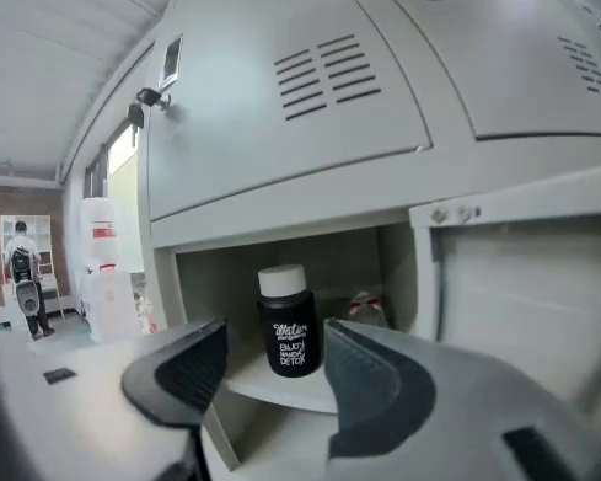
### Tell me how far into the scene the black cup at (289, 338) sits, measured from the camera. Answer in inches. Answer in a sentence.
From the lens, the black cup at (289, 338) is about 8.4 in away.

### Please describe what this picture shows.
The picture shows a two-jawed gripper in front of grey metal lockers, with a black bottle with a white lid standing in an open compartment and a person in the background at the left.

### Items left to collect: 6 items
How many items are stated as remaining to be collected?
6 items

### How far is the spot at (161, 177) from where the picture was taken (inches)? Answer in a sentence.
In this image, the depth of the spot at (161, 177) is roughly 5.9 in.

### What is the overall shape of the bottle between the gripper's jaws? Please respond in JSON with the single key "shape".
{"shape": "cylindrical"}

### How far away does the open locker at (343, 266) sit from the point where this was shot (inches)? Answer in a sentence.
In this image, the depth of the open locker at (343, 266) is roughly 19.8 in.

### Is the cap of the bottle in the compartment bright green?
No, the cap of the bottle is white.

